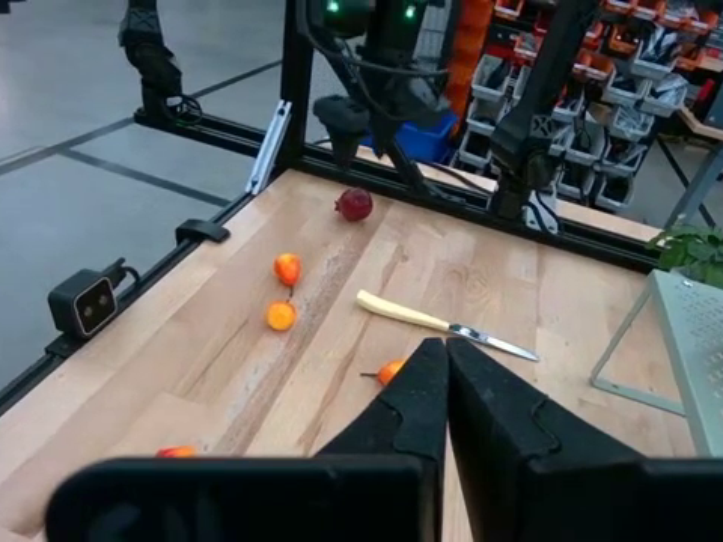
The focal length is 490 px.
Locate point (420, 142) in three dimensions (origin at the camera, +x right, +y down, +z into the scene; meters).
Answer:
(0.290, -0.621, 2.346)

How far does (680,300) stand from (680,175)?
3804 millimetres

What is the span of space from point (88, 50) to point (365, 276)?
12.613ft

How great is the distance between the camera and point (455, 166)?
2402 mm

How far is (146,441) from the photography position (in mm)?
394

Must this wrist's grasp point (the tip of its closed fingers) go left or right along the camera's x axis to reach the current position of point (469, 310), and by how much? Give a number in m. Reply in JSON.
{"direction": "right", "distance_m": 0.113}

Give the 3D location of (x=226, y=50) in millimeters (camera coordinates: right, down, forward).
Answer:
(-1025, -1688, 3802)

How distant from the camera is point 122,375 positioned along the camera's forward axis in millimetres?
439

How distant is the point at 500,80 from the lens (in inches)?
85.21

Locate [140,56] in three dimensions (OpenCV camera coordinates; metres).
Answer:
(-0.338, -0.330, 0.771)

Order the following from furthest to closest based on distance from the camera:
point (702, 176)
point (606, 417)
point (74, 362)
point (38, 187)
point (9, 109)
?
point (9, 109) → point (702, 176) → point (38, 187) → point (606, 417) → point (74, 362)

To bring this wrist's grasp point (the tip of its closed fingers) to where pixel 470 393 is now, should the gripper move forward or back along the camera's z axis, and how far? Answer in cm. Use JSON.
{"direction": "back", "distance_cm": 2.8}

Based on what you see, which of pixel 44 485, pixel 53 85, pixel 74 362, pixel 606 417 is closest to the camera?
pixel 44 485

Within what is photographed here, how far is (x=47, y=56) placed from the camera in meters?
3.331

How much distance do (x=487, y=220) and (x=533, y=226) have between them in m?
0.073

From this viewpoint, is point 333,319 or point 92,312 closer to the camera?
point 92,312

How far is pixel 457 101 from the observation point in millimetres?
2601

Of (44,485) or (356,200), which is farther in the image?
(356,200)

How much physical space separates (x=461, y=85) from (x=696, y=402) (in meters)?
2.527

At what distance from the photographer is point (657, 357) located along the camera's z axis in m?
0.566

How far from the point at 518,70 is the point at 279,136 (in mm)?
1751

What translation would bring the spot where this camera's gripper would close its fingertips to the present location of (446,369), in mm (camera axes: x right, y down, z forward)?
(-3, -2, -22)

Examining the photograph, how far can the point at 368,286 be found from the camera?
0.592m

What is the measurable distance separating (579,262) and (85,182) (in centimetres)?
217.1

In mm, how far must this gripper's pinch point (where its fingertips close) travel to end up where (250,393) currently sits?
367

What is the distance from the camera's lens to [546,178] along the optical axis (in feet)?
2.290

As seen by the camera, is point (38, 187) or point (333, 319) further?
point (38, 187)
